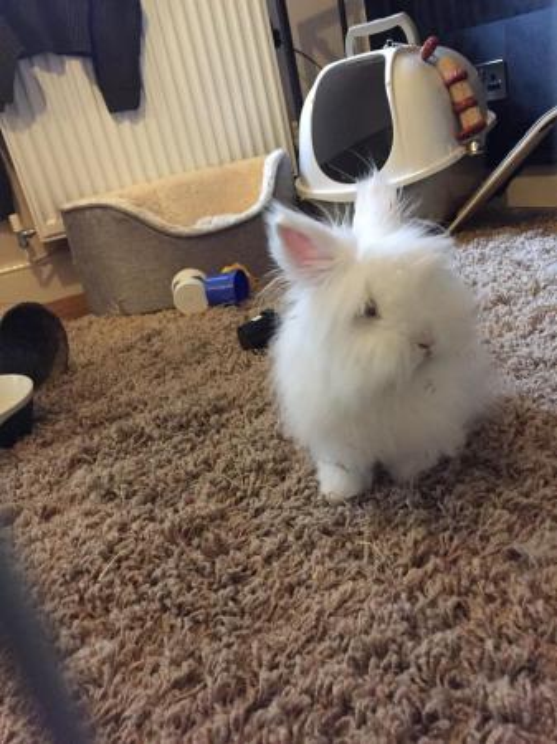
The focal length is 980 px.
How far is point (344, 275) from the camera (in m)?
1.174
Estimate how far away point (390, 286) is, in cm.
115.3
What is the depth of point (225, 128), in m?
2.107
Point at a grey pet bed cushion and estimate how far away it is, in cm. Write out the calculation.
Position in the image: (174, 230)
Opposite edges: (78, 270), (293, 184)
Size in pixels = √((293 - 78)² + (270 - 184)²) = 232 px
Actual size ≈ 45.0 cm
Depth = focal length · actual size / size in pixels = 980 · 45.0 / 232 = 190.1 cm
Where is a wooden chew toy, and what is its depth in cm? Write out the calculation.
Position in the image: (457, 90)
Opposite edges: (430, 37), (478, 131)
Size in pixels = √((478 - 430)² + (131 - 37)²) = 106 px
Actual size ≈ 20.1 cm
Depth = focal length · actual size / size in pixels = 980 · 20.1 / 106 = 185.8 cm
